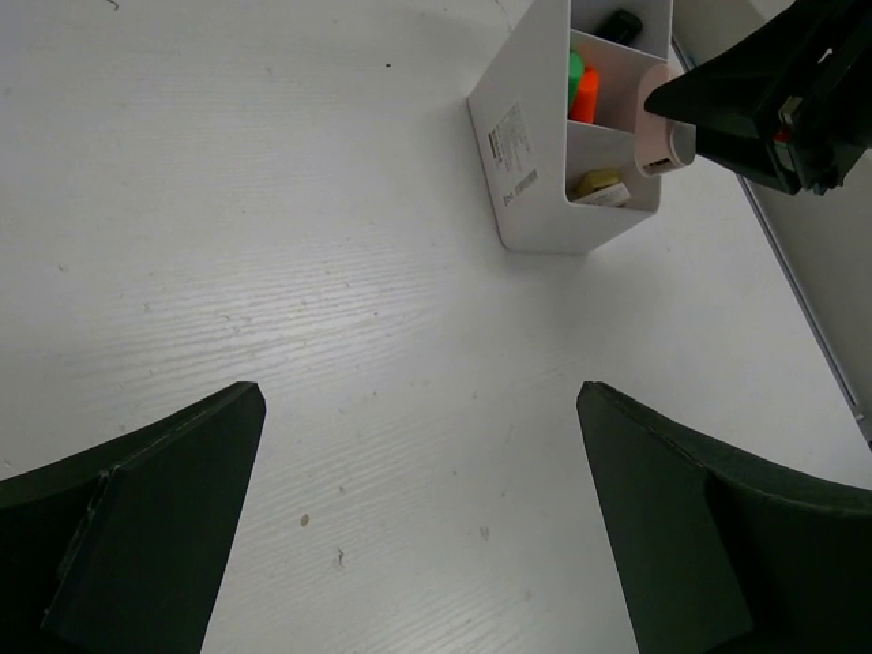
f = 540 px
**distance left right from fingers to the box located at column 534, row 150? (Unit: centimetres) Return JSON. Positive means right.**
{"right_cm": 7.1}

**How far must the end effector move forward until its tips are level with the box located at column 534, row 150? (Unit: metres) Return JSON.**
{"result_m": 0.241}

